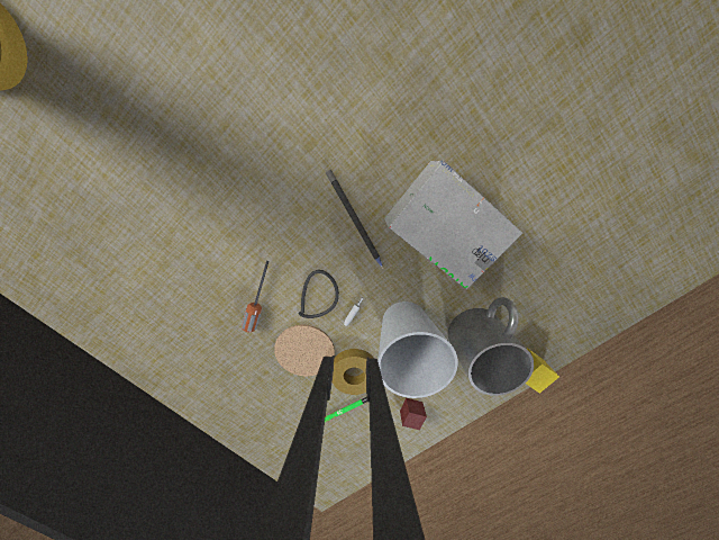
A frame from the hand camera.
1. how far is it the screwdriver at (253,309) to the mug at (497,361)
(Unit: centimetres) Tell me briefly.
~33.8 cm
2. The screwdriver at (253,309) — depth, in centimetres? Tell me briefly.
37.6 cm, roughly.
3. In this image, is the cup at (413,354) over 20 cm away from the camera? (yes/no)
yes
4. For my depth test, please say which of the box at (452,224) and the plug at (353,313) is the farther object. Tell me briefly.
The plug, I'd say.
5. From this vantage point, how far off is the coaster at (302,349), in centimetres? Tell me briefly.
Somewhere near 41.6 cm.
